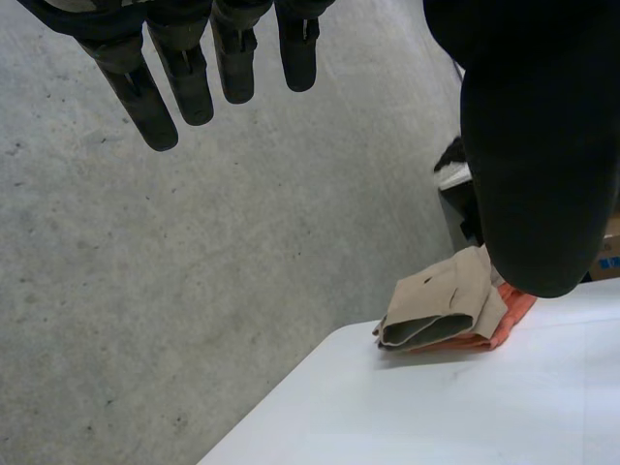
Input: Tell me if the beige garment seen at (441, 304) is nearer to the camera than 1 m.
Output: yes
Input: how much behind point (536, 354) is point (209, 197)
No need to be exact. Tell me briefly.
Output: Looks like 0.30 m.
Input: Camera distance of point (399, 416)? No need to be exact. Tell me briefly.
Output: Roughly 0.49 m.
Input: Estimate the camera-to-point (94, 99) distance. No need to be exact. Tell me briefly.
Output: 0.67 m or so.
